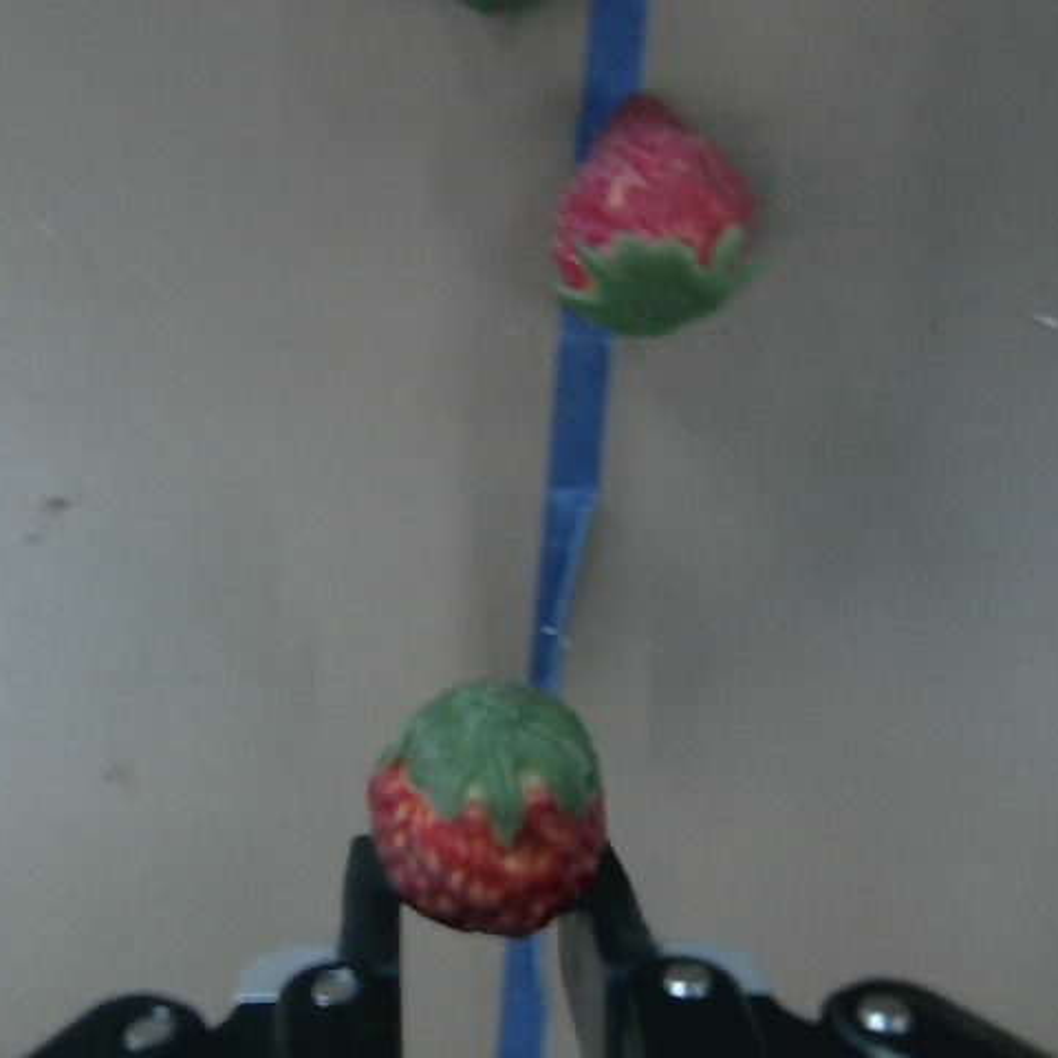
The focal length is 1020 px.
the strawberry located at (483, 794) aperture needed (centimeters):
3.2
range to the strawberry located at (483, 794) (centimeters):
13.5
